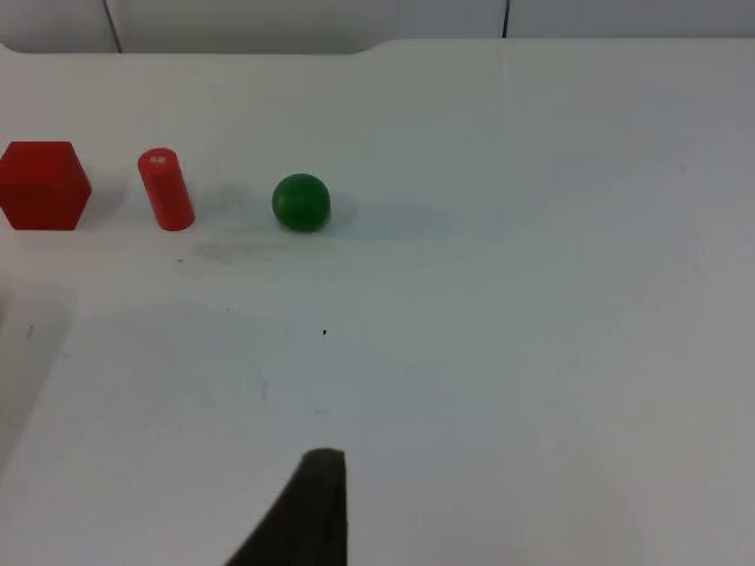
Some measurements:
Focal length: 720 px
To get to the spot where the red cube near (45, 189) is, the green ball near (300, 195) should go, by the camera's axes, 18.7 cm left, 0.3 cm up and 0.1 cm back.
To reach the red cylinder, the red cube near (45, 189) would have to move horizontally in the image, toward the right.
